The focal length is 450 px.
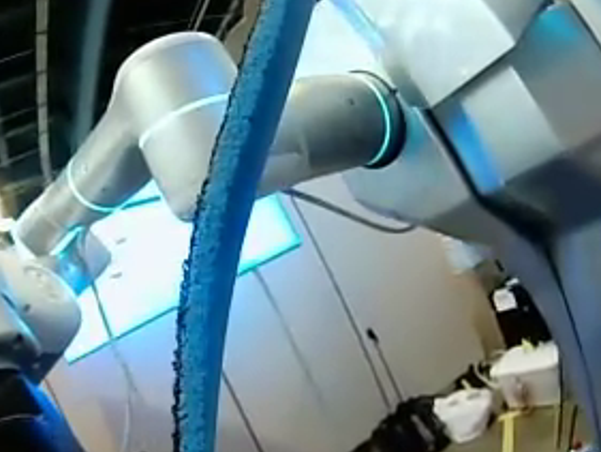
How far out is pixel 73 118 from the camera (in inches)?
217.27

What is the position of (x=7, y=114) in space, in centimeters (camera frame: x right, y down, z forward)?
(-363.8, -166.7, 489.6)

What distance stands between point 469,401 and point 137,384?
5.529ft

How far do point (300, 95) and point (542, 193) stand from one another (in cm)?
27.1

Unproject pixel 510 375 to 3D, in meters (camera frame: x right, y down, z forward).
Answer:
(1.104, 0.682, 2.052)

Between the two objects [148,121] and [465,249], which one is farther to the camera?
[465,249]

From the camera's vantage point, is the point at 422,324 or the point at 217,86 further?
the point at 422,324

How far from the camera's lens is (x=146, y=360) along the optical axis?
6.447 feet

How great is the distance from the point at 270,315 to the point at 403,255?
0.949 metres

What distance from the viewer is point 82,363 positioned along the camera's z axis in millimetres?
1875

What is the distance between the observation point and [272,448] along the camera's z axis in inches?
83.44

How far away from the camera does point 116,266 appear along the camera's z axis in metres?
1.652

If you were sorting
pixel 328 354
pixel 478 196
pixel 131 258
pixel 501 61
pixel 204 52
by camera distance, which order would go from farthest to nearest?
pixel 328 354
pixel 131 258
pixel 478 196
pixel 204 52
pixel 501 61

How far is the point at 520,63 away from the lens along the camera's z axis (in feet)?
1.158

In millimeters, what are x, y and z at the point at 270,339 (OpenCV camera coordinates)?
(-151, 587, 2298)

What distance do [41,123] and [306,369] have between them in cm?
515.2

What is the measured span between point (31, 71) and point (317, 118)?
5.580 m

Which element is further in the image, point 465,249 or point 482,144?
point 465,249

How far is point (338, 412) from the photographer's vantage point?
232.7cm

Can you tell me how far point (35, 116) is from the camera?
528.0 centimetres

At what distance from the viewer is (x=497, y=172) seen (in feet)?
1.365

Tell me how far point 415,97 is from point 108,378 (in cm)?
196.2

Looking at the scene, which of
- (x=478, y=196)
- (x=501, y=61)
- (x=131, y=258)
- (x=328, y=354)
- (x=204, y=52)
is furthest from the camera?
(x=328, y=354)
